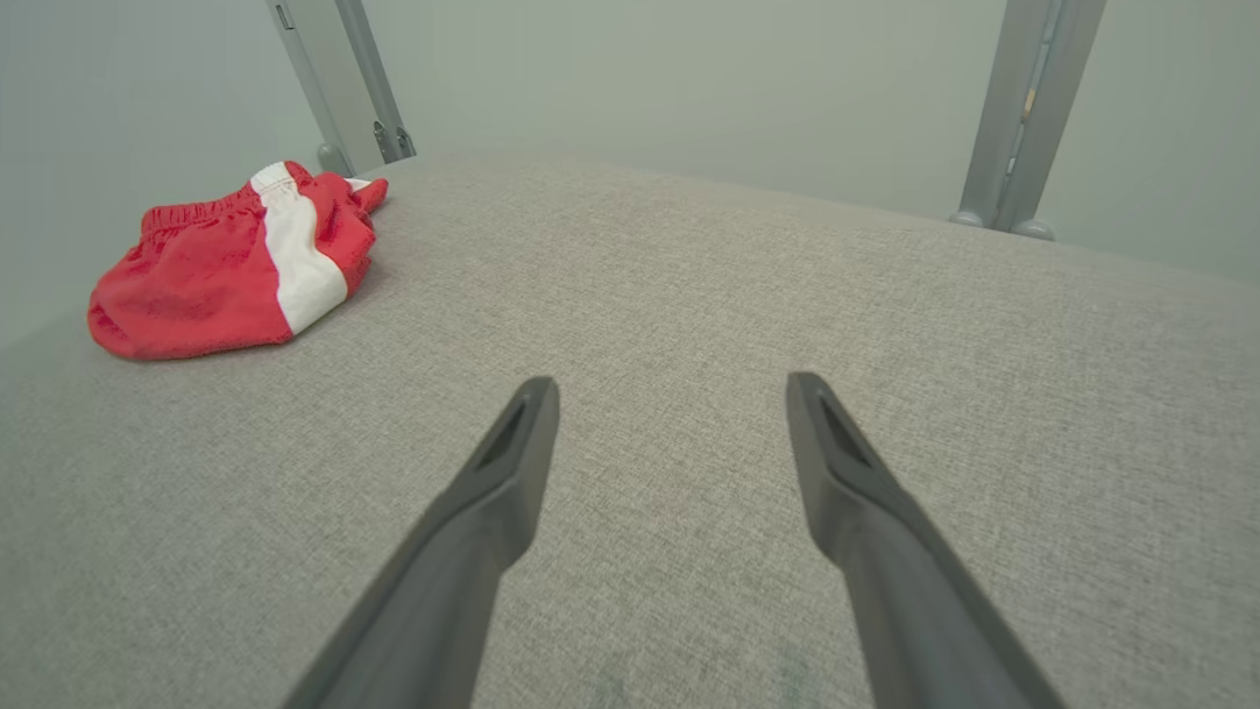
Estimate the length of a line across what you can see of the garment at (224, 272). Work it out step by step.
Physical span ≈ 17.4 cm
Opposite edges: (89, 322), (369, 219)
Span in the image = √((369 − 89)² + (322 − 219)²) = 298 px
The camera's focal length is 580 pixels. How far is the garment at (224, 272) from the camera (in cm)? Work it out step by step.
Depth = focal length × physical span ÷ span in the image = 580 × 17.4 ÷ 298 = 33.9 cm
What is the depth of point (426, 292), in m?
0.319
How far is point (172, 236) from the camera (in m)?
0.340
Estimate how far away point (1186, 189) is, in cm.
50.0
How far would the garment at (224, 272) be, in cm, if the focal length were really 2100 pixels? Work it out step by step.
Depth = focal length × physical span ÷ span in the image = 2100 × 17.4 ÷ 298 = 122.6 cm
